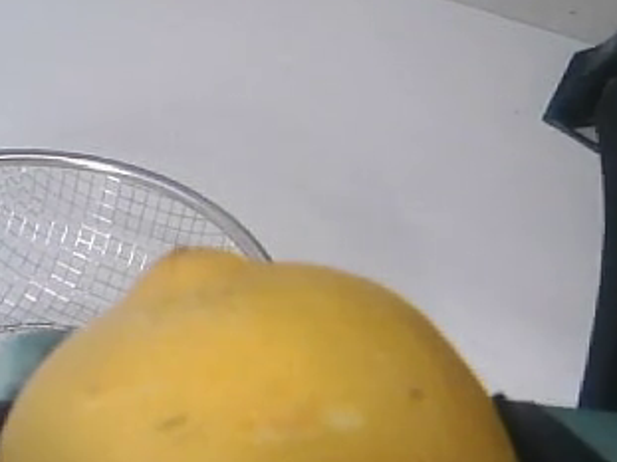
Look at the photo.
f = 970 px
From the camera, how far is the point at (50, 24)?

About 0.600 m

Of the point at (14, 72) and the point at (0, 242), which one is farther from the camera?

The point at (14, 72)

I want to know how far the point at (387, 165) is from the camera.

About 0.529 m

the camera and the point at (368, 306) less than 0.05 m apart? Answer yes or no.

No

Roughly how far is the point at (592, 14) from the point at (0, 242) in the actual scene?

About 0.498 m

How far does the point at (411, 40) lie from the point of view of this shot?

About 0.650 m

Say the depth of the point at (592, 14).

About 0.721 m

